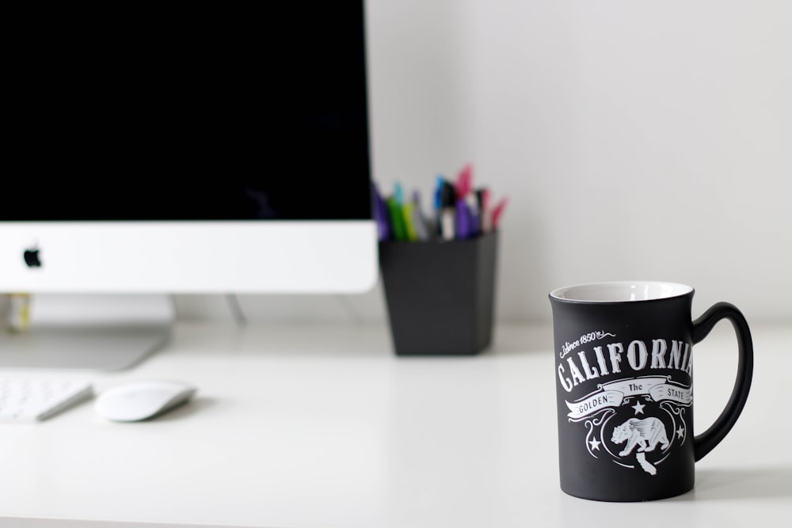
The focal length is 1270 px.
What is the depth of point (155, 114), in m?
1.094
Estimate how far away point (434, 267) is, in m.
1.064
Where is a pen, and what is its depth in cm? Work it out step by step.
Position in the image: (438, 205)
Opposite edges: (437, 235), (439, 174)
Size in the image = √((439 - 437)² + (235 - 174)²) = 61 px
Real size ≈ 5.2 cm
Distance = focal length × real size / size in the image = 1270 × 5.2 / 61 = 108.3 cm
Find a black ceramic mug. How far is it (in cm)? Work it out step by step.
Position in the image: (635, 387)
Opposite edges: (627, 499), (643, 282)
Size in the image = √((643 - 627)² + (499 - 282)²) = 218 px
Real size ≈ 12.7 cm
Distance = focal length × real size / size in the image = 1270 × 12.7 / 218 = 74.0 cm
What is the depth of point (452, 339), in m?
1.070
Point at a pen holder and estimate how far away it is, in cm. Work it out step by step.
Position in the image: (439, 294)
Opposite edges: (438, 354), (439, 240)
Size in the image = √((439 - 438)² + (354 - 240)²) = 114 px
Real size ≈ 9.6 cm
Distance = focal length × real size / size in the image = 1270 × 9.6 / 114 = 106.9 cm
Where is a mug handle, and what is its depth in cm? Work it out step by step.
Position in the image: (741, 378)
Opposite edges: (700, 459), (732, 304)
Size in the image = √((732 - 700)² + (459 - 304)²) = 158 px
Real size ≈ 9.4 cm
Distance = focal length × real size / size in the image = 1270 × 9.4 / 158 = 75.6 cm
